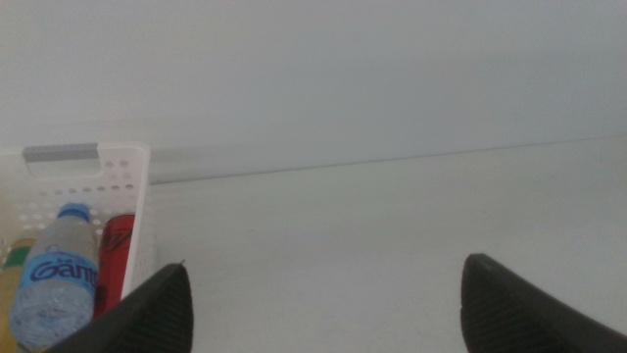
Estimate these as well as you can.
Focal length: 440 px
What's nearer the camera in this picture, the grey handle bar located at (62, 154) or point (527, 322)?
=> point (527, 322)
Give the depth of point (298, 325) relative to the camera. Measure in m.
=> 0.485m
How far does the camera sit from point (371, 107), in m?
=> 0.633m
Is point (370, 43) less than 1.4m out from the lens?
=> yes
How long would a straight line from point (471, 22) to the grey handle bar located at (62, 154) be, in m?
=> 0.510m
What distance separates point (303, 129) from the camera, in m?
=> 0.635m
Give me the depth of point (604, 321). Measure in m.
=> 0.506m
